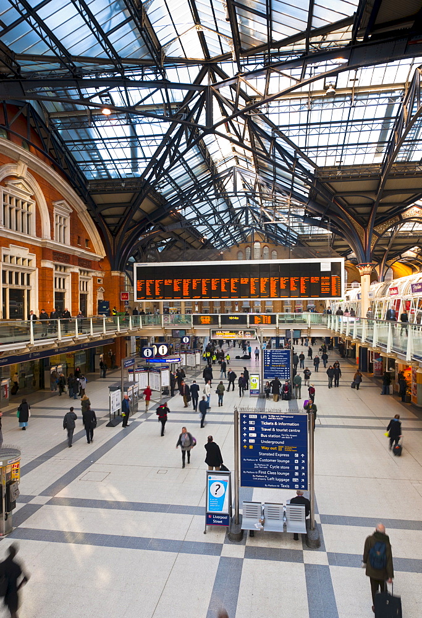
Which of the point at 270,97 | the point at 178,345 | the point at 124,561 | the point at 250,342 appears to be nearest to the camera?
the point at 124,561

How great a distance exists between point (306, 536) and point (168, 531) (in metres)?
2.70

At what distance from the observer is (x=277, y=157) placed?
27672mm

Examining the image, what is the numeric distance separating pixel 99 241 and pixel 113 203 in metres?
3.23

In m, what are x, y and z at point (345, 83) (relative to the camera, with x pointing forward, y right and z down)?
(18.84, 6.19, -10.40)

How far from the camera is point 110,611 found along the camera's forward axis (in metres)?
6.01

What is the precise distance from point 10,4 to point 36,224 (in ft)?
35.8

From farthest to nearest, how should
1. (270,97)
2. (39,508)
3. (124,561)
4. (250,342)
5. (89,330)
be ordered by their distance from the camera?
(250,342)
(89,330)
(270,97)
(39,508)
(124,561)

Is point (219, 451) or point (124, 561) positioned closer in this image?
point (124, 561)

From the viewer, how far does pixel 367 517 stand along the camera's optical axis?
867 centimetres

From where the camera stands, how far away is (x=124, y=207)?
31.5 m

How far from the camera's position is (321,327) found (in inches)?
1147

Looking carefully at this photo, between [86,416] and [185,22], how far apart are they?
1646 cm

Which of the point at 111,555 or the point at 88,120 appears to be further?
the point at 88,120

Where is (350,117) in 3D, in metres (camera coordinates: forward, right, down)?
(21.00, 7.15, -9.87)

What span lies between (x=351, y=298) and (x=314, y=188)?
18439 mm

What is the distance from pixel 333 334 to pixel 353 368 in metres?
6.84

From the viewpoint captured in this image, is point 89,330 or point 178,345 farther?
point 178,345

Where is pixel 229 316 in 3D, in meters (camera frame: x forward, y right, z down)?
(27.72, 1.26, 0.48)

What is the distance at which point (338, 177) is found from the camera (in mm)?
26016

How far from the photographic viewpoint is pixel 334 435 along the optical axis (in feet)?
47.3

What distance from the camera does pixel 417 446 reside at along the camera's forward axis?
13320mm

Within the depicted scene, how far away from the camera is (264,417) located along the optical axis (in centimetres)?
816
